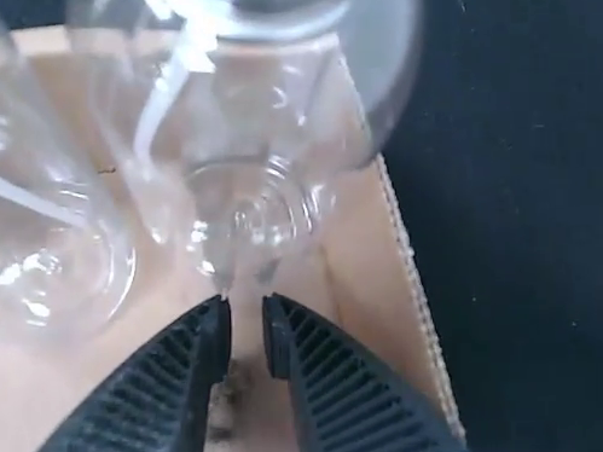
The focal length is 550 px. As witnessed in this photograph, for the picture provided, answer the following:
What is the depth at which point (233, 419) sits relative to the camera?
0.137 meters

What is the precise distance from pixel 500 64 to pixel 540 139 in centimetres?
2.7

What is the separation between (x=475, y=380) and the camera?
0.482ft

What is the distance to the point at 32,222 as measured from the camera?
5.52 inches

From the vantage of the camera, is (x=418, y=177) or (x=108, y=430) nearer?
(x=108, y=430)

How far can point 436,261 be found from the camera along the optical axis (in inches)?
6.09

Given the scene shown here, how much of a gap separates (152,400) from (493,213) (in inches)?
4.25

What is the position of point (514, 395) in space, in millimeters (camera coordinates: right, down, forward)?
(56, 45, 145)

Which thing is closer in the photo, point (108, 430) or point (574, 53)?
point (108, 430)

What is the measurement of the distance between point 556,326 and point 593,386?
1.8cm

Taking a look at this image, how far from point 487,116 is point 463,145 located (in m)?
0.013

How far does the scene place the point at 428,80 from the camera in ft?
0.554

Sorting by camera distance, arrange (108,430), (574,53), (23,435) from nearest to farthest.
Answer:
(108,430) → (23,435) → (574,53)

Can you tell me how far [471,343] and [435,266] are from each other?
23 mm

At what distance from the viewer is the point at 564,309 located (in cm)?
15.2

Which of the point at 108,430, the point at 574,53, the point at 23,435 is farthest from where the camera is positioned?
the point at 574,53

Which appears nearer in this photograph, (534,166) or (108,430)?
(108,430)

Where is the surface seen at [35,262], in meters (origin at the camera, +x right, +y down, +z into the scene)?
(-0.068, 0.009, 0.139)

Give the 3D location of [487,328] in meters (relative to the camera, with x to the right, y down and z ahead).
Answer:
(0.051, 0.028, 0.150)

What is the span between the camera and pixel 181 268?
0.472 ft

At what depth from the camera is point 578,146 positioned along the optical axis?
0.168 metres

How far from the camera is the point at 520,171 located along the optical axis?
0.534 ft
